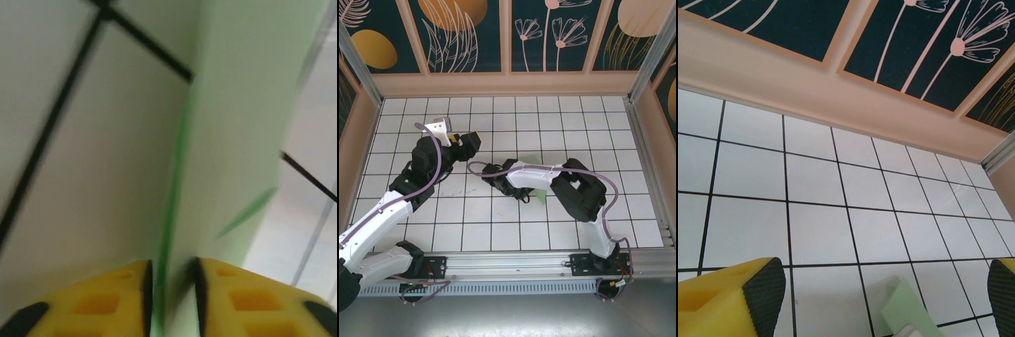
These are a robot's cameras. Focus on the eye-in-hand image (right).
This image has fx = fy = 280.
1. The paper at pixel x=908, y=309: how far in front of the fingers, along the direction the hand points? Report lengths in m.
Still 0.202 m.
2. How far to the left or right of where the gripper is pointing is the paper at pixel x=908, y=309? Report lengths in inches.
Maybe 1.4 in right.
